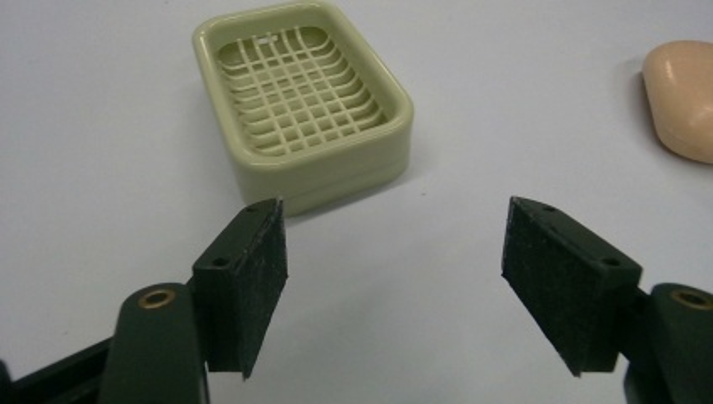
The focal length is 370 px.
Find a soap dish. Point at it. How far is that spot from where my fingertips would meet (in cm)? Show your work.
Where the fingertips would meet: pixel (389, 223), depth: about 11.2 cm
Soap dish: pixel (303, 101), depth: about 18.6 cm
Forward = object depth - fingertip depth = 18.6 - 11.2 = 7.4 cm
Right of the fingertips: about -3.7 cm
Down from the fingertips: about -5.7 cm
Straight-line distance = sqrt(forward^2 + right^2 + down^2) = sqrt(7.4^2 + (-3.7)^2 + (-5.7)^2) = 10.0 cm
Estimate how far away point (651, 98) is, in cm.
19.9
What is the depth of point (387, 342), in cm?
13.6
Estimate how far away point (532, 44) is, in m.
0.248
